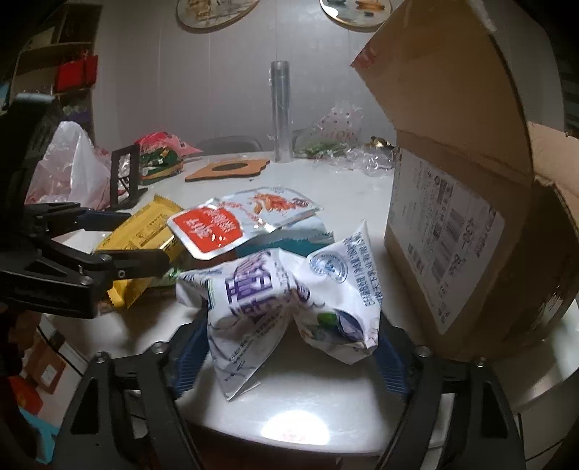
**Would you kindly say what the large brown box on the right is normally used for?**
Storing or shipping goods

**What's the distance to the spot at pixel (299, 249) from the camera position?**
166 mm

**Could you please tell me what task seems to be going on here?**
The gripper seems to be picking up or putting down a crumpled packet on a white table.

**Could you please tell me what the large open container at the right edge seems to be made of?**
It seems to be made of brown cardboard.

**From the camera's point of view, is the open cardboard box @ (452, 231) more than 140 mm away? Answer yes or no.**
no

